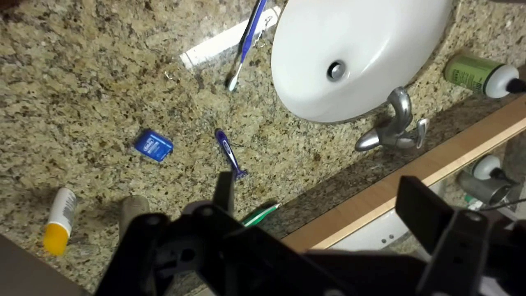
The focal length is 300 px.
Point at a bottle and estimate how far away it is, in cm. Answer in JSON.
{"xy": [63, 212], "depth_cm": 44.7}
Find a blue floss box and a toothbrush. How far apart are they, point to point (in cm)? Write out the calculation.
Blue floss box: pixel (154, 145), depth: about 49.9 cm
Toothbrush: pixel (248, 41), depth: about 48.9 cm
Offset across the image: about 23.0 cm
Depth offset = 49.9 - 48.9 = 1.0 cm
Total distance = sqrt(offset across the image^2 + depth offset^2) = sqrt(23.0^2 + 1.0^2) = 23.0 cm
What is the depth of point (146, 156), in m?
0.521
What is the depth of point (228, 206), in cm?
12.7
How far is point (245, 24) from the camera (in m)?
0.476
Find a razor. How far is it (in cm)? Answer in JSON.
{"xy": [230, 152], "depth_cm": 57.2}
